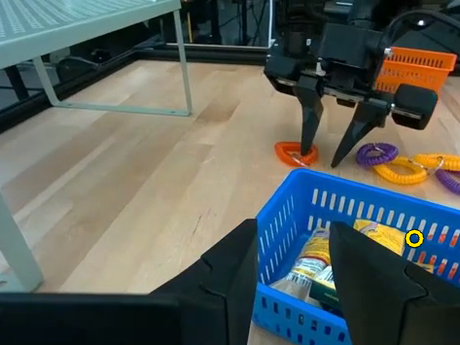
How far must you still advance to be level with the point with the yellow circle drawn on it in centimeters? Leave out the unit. 11.1
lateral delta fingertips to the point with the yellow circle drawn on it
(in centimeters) 10.5 to the right
